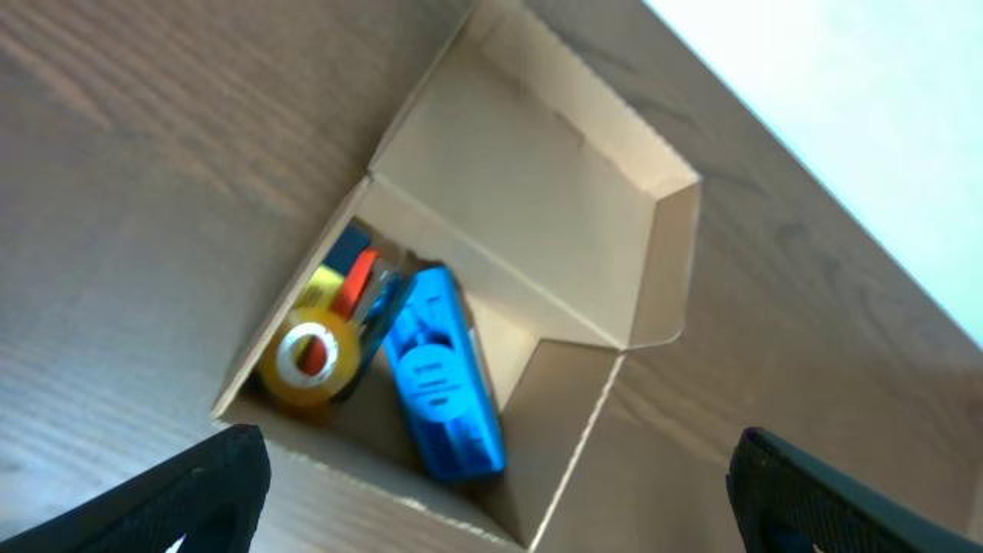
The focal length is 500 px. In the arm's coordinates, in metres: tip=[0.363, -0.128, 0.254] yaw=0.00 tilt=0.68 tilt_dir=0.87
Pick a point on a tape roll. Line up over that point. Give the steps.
Tape roll: at (301, 386)
Spot straight below the gripper: (316, 346)
Gap right in the picture ≈ -0.008 m
Gap up in the picture ≈ -0.023 m
Picture right, in the arm's axes = (cos(yaw), sin(yaw)) = (cos(0.00), sin(0.00)) = (1.000, 0.000)
Picture up, in the arm's axes = (-sin(yaw), cos(yaw)) = (0.000, 1.000)
Move = gap right · picture right + gap up · picture up = -0.008 · (1.000, 0.000) + (-0.023) · (0.000, 1.000) = (-0.008, -0.023) m
New position = tip + move = (0.363, -0.128) + (-0.008, -0.023) = (0.355, -0.151) m
Distance to move = √((-0.008)² + (-0.023)²) = 0.024 m
Lined up already (within 0.02 m)? 0.024 ≥ 0.02, so no
